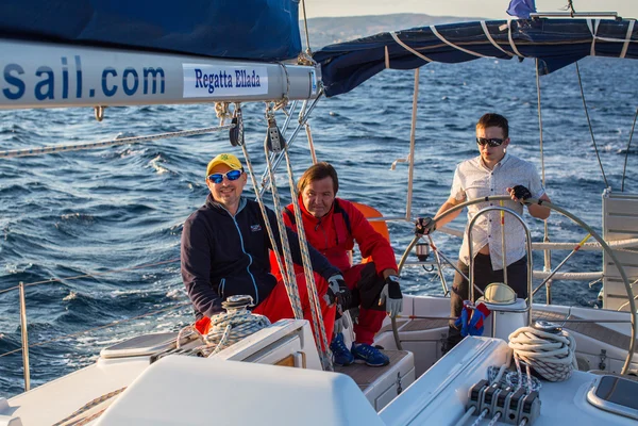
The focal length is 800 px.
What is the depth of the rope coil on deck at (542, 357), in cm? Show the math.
Opposite edges: (508, 346), (575, 346)
Real span ≈ 22.5 cm
Span in pixels = 575 - 508 = 67 px
Depth = focal length * real span / span in pixels = 800 * 22.5 / 67 = 268.7 cm
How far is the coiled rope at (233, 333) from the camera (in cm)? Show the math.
Opposite edges: (205, 349), (268, 319)
Real span ≈ 22.4 cm
Span in pixels = sqrt((268 - 205)^2 + (349 - 319)^2) = 70 px
Depth = focal length * real span / span in pixels = 800 * 22.4 / 70 = 256.0 cm
